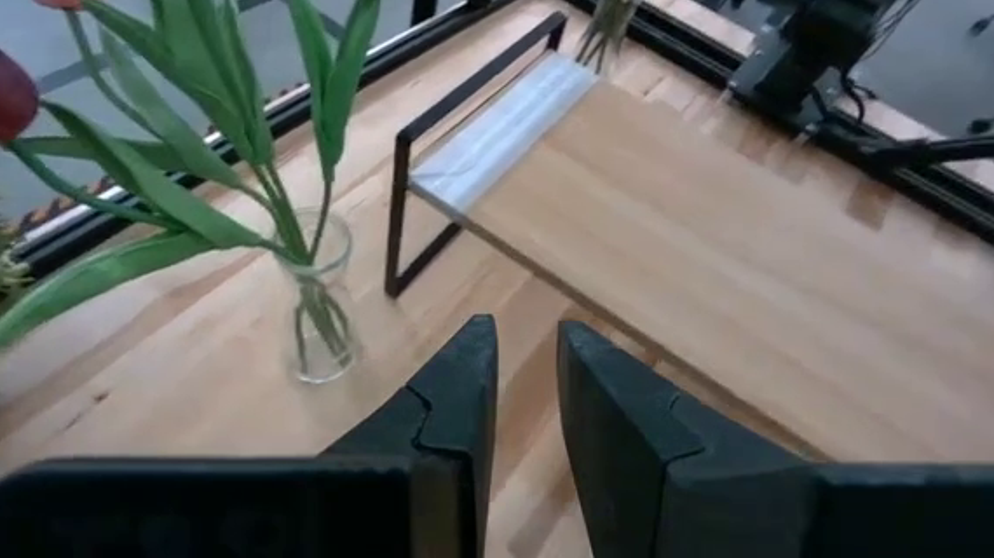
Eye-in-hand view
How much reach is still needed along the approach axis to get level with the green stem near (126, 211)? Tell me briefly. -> 12.5 centimeters more.
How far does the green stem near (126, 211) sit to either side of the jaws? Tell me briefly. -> 15.6 centimeters to the left.
